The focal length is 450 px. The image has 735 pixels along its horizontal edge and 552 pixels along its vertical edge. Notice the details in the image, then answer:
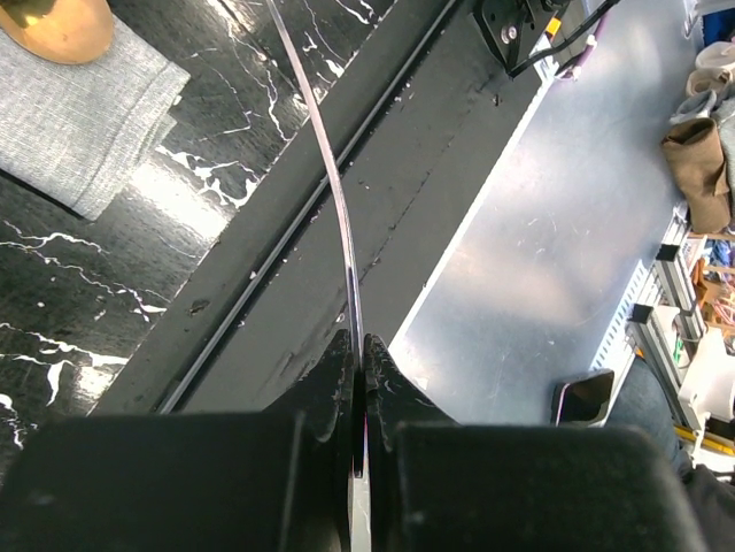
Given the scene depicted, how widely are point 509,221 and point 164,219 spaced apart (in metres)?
0.316

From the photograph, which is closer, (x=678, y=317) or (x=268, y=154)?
(x=268, y=154)

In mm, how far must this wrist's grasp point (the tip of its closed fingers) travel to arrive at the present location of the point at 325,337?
181

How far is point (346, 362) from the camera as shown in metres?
0.107

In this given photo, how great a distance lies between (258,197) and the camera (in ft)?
0.932

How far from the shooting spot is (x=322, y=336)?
0.324 meters

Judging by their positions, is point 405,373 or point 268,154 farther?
point 405,373

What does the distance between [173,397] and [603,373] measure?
0.550m

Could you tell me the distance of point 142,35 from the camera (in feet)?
0.747

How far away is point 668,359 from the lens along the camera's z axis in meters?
0.692

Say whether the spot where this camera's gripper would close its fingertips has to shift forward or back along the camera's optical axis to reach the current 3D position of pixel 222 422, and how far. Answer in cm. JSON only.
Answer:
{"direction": "back", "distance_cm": 11.6}

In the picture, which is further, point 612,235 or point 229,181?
point 612,235

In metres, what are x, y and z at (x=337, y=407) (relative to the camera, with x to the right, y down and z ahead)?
(-0.006, 0.023, 0.080)

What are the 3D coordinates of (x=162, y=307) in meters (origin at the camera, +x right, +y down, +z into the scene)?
(-0.119, 0.016, 0.256)

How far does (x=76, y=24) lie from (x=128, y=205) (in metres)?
0.086

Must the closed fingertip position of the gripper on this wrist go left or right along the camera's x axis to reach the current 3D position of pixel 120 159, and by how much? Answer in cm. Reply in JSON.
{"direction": "left", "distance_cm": 11.1}

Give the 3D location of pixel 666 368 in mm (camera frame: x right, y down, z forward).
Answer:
(470, 139, 700)

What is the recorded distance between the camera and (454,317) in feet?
1.349

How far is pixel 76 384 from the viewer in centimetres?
23.6

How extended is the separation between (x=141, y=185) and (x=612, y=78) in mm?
525

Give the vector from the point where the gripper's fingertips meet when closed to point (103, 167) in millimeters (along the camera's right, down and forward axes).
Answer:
(-117, -70, 49)

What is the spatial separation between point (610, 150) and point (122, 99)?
0.533 m

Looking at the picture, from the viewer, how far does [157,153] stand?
242mm

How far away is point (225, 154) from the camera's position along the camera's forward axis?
0.866 ft

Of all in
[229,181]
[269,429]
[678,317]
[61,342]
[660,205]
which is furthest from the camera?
[678,317]

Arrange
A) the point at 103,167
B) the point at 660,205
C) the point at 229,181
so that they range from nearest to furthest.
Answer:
the point at 103,167 < the point at 229,181 < the point at 660,205

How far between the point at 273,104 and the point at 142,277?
5.13 inches
